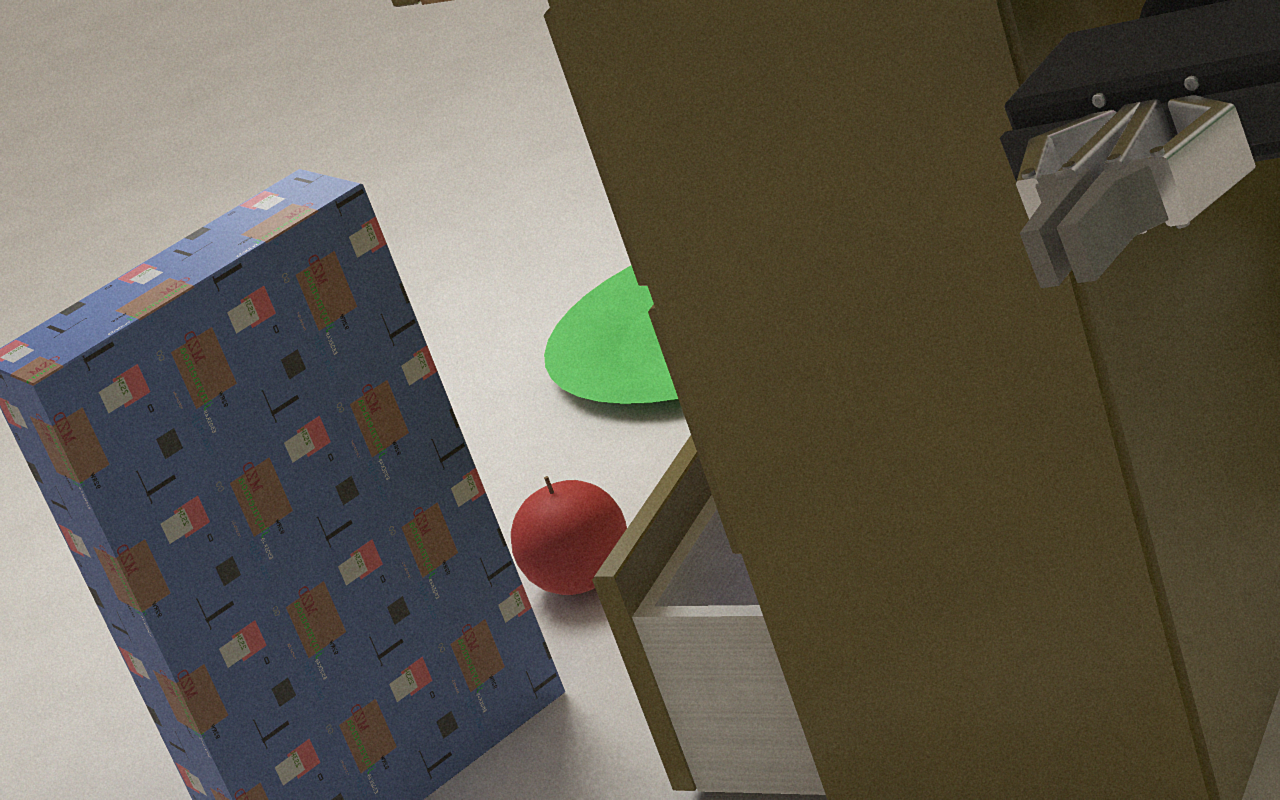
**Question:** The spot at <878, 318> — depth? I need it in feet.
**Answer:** Somewhere near 3 ft.

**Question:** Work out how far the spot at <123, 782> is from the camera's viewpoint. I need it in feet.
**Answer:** Looks like 5 ft.

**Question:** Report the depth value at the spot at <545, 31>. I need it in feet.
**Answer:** The depth is 7 ft.

